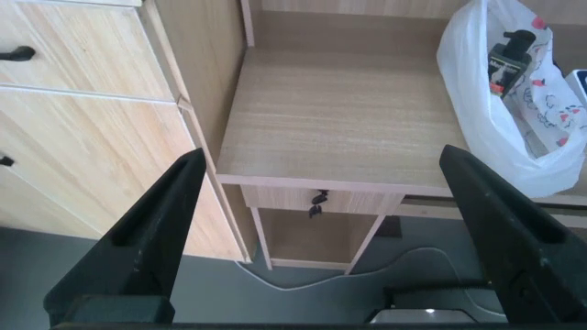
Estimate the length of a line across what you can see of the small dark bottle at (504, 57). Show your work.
True size ≈ 6.3 cm
Opposite edges: (492, 48), (524, 71)
Apparent size = √((524 - 492)² + (71 - 48)²) = 39 px
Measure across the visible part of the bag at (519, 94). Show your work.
True size ≈ 19.5 cm
Opposite edges: (458, 121), (561, 77)
Apparent size = √((561 - 458)² + (121 - 77)²) = 112 px
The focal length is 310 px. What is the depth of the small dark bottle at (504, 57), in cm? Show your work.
Distance = focal length × true size / apparent size = 310 × 6.3 / 39 = 50.1 cm
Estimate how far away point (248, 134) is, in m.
0.52
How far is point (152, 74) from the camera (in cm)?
37.6
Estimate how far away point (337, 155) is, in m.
0.50
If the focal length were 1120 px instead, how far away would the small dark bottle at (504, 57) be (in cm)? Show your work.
Distance = focal length × true size / apparent size = 1120 × 6.3 / 39 = 180.9 cm
